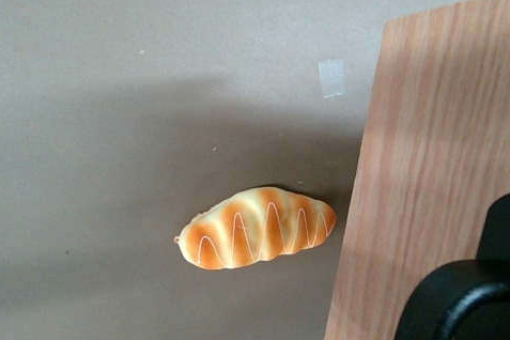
[INFO] forward reach from fingertips to the toy bread: 17 cm
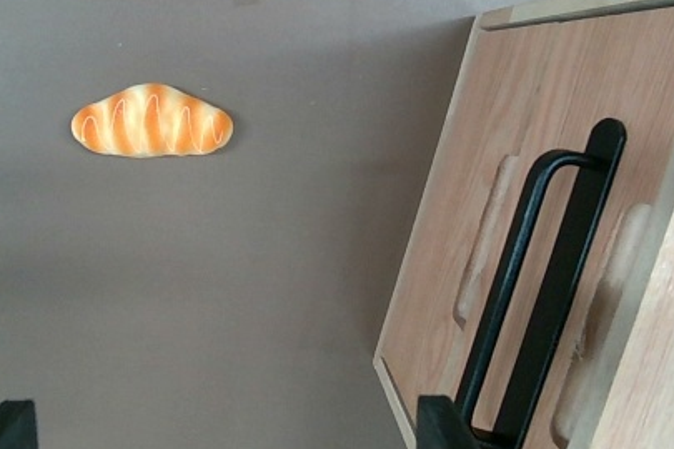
[INFO] forward reach from fingertips to the toy bread: 39 cm
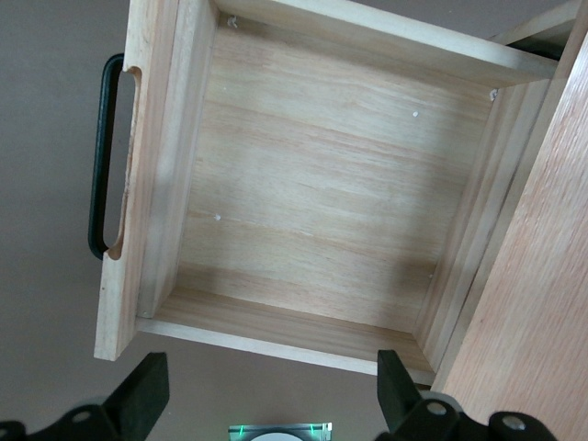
[INFO] forward reach from fingertips to the long black bar handle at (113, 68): 13 cm
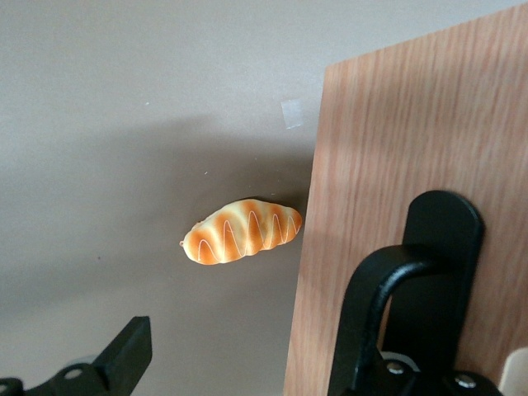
[INFO] forward reach from fingertips to the toy bread: 17 cm
